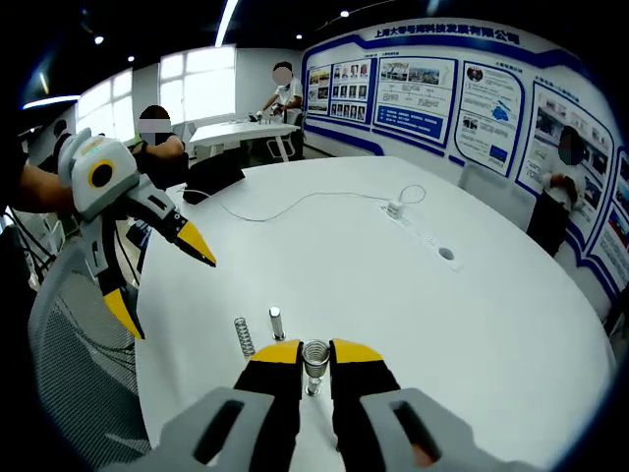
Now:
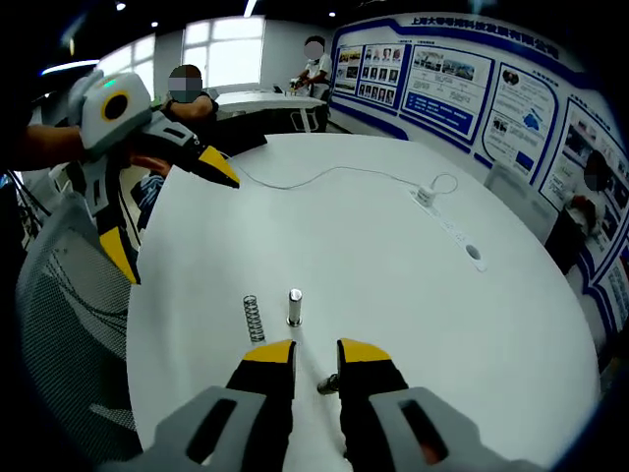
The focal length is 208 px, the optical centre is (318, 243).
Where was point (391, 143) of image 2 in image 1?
[362, 161]
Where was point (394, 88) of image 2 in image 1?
[364, 103]
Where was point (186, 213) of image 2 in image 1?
[177, 252]
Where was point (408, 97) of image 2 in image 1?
[379, 111]
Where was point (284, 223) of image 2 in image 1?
[264, 253]
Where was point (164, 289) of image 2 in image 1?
[165, 320]
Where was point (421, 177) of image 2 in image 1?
[391, 191]
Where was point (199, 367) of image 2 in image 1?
[201, 383]
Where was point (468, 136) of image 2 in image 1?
[440, 139]
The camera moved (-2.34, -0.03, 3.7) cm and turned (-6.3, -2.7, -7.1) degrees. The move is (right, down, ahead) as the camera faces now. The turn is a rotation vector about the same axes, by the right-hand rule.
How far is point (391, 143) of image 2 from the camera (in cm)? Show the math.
Same point in image 1: (362, 161)
Lens distortion: too large to triangulate
Depth ≈ 82.6 cm
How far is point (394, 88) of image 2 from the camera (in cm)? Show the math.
Same point in image 1: (364, 103)
Lens distortion: too large to triangulate
Depth ≈ 216.9 cm
